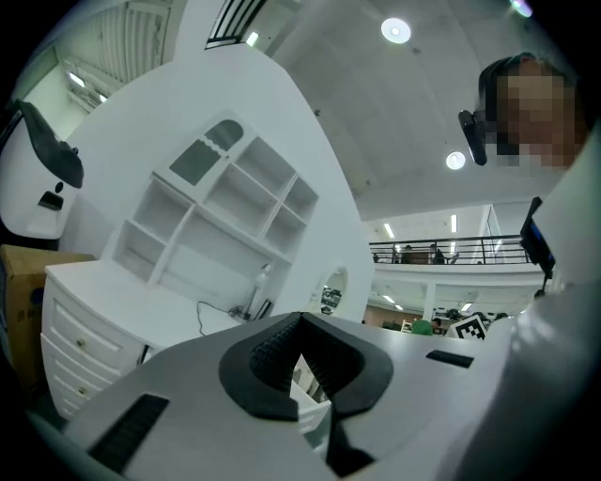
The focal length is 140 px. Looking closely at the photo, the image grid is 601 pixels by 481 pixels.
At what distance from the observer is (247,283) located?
1.025m

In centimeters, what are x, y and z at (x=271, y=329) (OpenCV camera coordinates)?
(-1.7, 5.5, 8.0)

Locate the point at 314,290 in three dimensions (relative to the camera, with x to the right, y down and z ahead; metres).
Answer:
(0.149, 0.510, 1.425)

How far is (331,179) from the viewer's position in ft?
5.613

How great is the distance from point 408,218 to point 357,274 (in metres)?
4.705

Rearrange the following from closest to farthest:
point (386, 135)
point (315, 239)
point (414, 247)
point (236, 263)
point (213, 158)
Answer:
point (213, 158) < point (236, 263) < point (315, 239) < point (386, 135) < point (414, 247)

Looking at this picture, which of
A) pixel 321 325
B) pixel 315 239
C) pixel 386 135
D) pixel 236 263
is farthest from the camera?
pixel 386 135

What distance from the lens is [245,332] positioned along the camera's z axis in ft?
0.243

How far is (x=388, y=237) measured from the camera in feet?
20.095

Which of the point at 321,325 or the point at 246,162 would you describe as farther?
the point at 246,162

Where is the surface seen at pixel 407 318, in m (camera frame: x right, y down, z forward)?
(5.193, 3.698, 5.419)

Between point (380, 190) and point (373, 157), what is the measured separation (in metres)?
1.368

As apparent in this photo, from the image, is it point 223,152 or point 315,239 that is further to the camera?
point 315,239

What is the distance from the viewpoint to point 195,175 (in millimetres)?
620

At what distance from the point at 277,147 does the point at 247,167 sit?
0.411 meters

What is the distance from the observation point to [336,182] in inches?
70.14

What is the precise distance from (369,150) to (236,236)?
4998 mm

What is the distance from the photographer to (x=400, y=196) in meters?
4.653

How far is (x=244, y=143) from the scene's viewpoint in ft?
2.587

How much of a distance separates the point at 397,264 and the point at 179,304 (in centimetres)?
459.6

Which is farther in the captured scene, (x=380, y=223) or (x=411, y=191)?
(x=380, y=223)

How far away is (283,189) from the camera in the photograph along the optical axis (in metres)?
1.023

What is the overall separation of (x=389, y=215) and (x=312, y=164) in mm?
5131
